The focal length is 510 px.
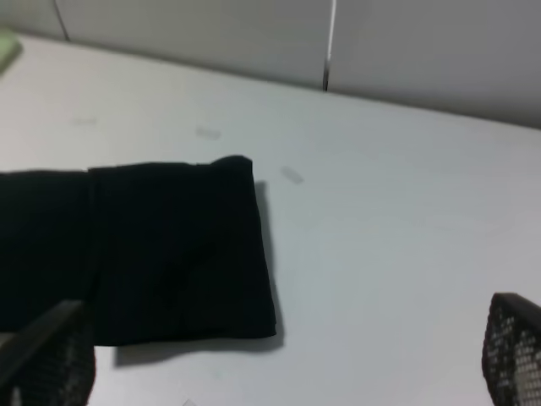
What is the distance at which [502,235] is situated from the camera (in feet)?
1.904

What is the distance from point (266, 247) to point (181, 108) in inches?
10.04

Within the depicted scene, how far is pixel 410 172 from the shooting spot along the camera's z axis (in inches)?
25.09

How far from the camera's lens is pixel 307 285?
538 mm

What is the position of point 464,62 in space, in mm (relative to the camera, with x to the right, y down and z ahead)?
(244, -180, 660)

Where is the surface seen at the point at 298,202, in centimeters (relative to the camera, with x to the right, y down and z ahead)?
(3.1, -0.1, 60.7)

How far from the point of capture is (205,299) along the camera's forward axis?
48.6 centimetres

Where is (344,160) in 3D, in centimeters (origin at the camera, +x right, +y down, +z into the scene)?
(9.1, -5.5, 65.0)

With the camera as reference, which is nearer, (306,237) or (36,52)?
(306,237)

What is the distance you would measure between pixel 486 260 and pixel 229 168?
29.4 centimetres

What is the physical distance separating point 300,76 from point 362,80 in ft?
0.287

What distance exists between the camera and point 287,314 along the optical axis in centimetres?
51.8

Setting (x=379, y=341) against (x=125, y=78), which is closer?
(x=379, y=341)

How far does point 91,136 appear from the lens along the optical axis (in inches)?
26.39

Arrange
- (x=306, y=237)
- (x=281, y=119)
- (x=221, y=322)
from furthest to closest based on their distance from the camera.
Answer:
(x=281, y=119), (x=306, y=237), (x=221, y=322)

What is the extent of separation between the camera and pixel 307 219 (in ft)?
1.941

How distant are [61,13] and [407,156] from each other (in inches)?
21.39

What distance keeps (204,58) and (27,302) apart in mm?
428

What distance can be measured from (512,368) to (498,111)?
0.672m

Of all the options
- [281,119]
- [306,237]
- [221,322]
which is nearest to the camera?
[221,322]

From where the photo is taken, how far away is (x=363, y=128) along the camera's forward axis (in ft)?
2.247

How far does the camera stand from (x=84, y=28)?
0.779 metres

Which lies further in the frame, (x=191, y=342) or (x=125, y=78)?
(x=125, y=78)
